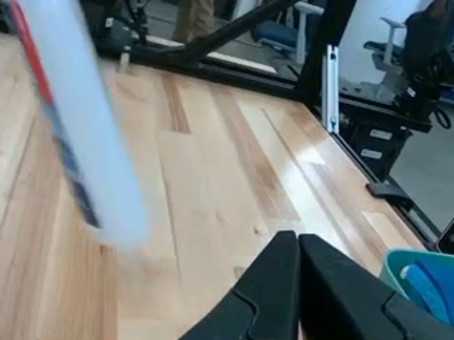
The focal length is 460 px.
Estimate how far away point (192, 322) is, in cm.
30.1
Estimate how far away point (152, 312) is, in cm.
29.7
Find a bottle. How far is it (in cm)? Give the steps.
Pixel: (67, 100)
Edge pixels: (37, 86), (97, 63)
Span in pixels = sqrt((97 - 37)**2 + (86 - 63)**2) = 64 px
Physical span ~ 2.9 cm
Depth = focal length * physical span / span in pixels = 460 * 2.9 / 64 = 20.8 cm
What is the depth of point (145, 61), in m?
0.715
